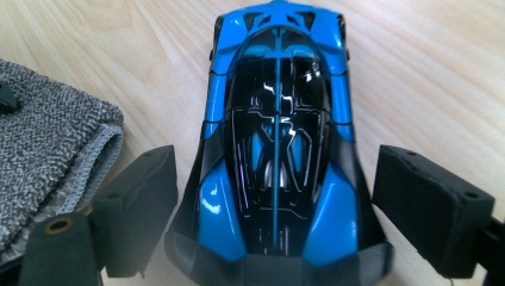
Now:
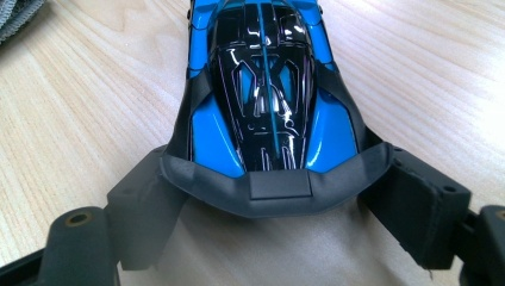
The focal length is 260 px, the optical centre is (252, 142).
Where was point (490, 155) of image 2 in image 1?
out of view
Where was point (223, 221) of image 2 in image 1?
out of view
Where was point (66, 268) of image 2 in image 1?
on the gripper
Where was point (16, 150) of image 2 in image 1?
out of view
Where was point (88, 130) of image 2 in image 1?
out of view
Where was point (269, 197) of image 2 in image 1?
moved
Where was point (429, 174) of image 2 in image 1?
on the gripper
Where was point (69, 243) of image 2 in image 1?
on the gripper
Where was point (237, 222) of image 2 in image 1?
out of view
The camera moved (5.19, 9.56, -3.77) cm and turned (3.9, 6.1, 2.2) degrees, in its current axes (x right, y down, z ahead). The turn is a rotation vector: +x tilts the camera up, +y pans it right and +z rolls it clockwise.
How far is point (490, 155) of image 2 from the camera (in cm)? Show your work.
Same point in image 1: out of view, so can't triangulate
Depth by eye ≈ 11.2 cm
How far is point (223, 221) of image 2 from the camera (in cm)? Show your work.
Same point in image 1: out of view, so can't triangulate
Depth by eye ≈ 9.9 cm
